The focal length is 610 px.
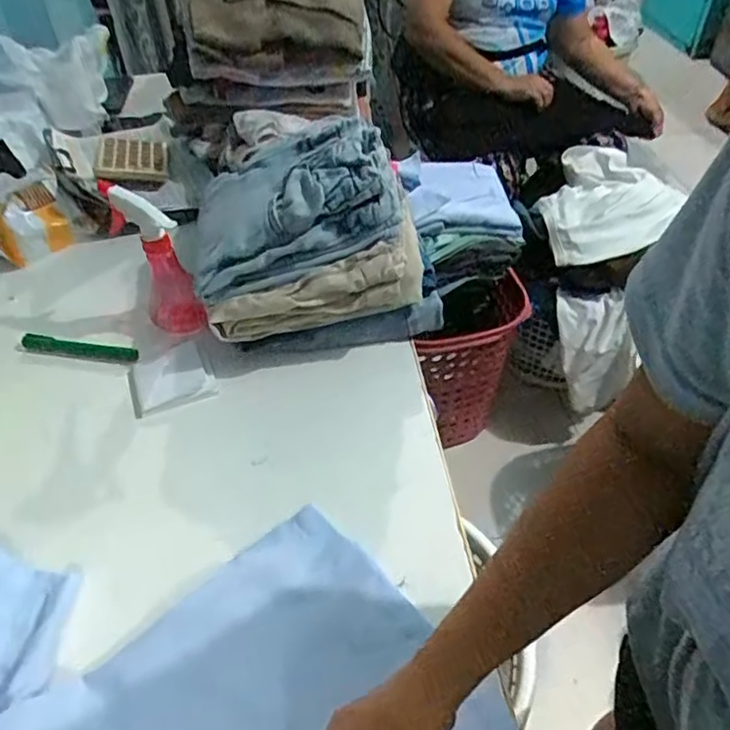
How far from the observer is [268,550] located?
1.758 ft

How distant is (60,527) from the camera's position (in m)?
0.583

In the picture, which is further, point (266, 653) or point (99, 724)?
point (266, 653)

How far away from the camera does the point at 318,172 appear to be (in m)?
0.612

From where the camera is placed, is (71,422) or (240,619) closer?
(240,619)

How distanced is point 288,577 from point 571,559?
9.81 inches

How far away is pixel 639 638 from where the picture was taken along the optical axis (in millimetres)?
505

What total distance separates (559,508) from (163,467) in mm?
412

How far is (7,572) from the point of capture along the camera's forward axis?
528mm

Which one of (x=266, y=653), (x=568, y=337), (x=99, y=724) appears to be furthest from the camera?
(x=568, y=337)

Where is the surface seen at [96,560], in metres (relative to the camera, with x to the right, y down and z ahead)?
(-0.252, 0.184, 0.569)

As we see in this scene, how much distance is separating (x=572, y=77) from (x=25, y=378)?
1465 millimetres

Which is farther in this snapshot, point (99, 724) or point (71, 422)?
point (71, 422)

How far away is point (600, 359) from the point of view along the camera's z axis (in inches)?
49.84

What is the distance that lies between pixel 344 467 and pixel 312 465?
0.034m

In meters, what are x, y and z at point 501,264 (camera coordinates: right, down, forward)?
(0.264, -0.194, 1.170)

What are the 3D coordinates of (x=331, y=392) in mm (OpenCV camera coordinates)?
(-37, 31, 684)

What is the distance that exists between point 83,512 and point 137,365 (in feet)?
0.590

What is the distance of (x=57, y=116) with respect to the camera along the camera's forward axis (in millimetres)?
1161

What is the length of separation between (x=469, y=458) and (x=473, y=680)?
107.2 centimetres

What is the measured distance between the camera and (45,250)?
0.868 m

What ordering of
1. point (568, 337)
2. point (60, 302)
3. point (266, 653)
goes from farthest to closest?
point (568, 337) → point (60, 302) → point (266, 653)

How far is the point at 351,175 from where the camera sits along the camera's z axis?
599 mm
